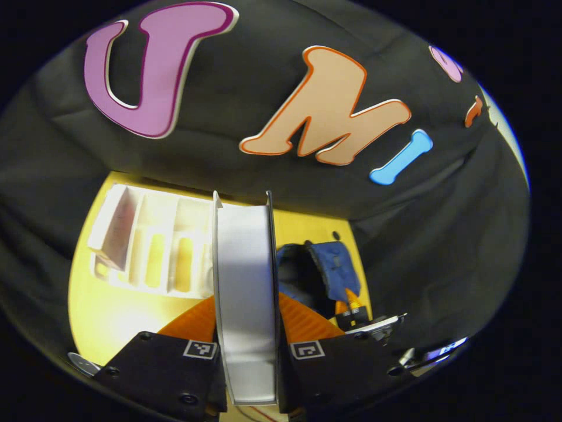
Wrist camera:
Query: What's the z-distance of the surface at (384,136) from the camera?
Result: 14.7 inches
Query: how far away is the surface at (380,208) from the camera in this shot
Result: 30.9 inches
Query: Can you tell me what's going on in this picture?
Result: A gripper with orange fingers holds a white, dark-edged object above a yellow surface with a white compartmented item and something dark blue on it, in front of a black cloth decorated with colourful letters.
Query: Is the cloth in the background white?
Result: No, it's black.
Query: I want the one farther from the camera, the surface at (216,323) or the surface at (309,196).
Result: The surface at (309,196)
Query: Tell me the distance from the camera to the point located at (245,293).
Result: 3.9 inches
